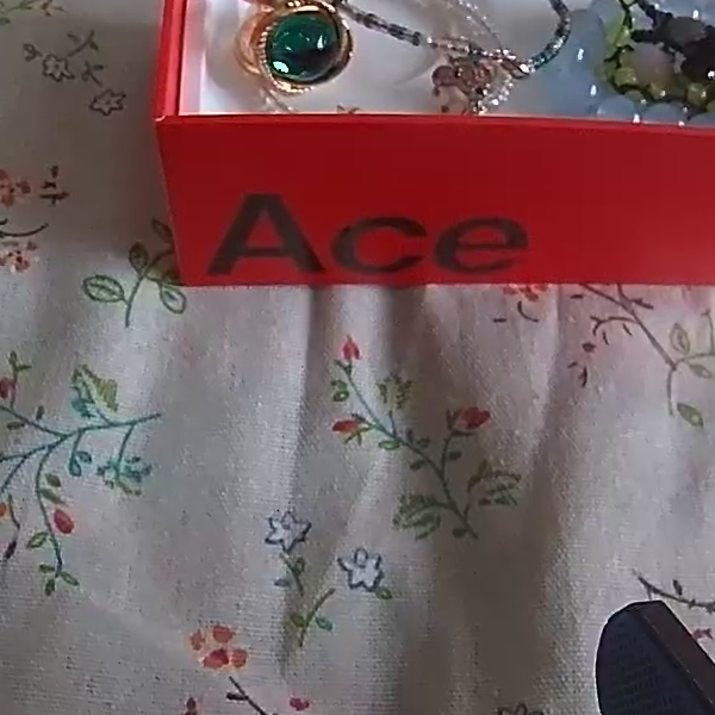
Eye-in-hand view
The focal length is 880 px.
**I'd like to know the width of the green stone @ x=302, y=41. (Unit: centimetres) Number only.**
1.7

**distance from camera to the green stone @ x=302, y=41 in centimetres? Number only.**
18.2

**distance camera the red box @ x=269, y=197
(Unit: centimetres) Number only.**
18.0

